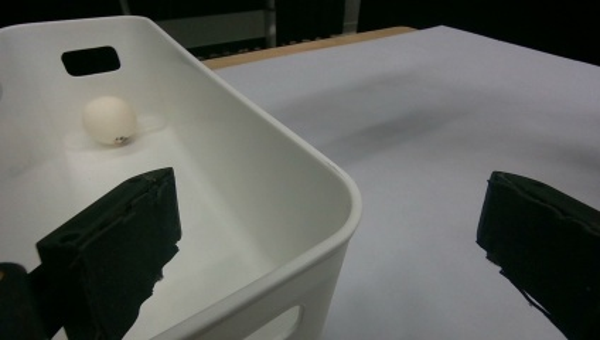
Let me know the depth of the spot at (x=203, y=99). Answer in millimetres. 182 mm.
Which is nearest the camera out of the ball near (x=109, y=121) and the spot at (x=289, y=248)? The spot at (x=289, y=248).
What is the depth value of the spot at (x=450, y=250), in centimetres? 19.8 cm.
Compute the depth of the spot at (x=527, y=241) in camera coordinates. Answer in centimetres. 7.1 cm.
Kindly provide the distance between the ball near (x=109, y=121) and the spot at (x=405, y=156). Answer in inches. 10.3 in.
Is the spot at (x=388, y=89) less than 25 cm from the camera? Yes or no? No.
